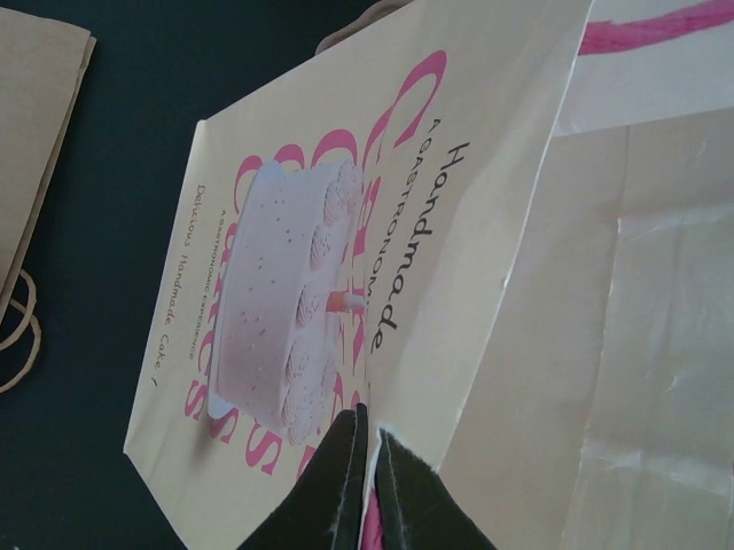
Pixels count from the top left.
**How much distance separates the camera from the spot at pixel (x=64, y=322)?**
33.4 centimetres.

**Please estimate how far the spot at pixel (x=25, y=120) lies from the spot at pixel (x=209, y=17).**
16.5 centimetres.

**Estimate the camera's range to the spot at pixel (x=25, y=120).**
34.3 centimetres.

**If I drew a straight line from the spot at pixel (x=123, y=206) to the spot at pixel (x=246, y=69), how long would it be?**
14.6 centimetres.

**From the spot at pixel (x=96, y=267), how far is the spot at pixel (x=64, y=322)?**
4.7 centimetres.

**Could you estimate how far the spot at pixel (x=184, y=20) is from the camera?**
37.0 centimetres.

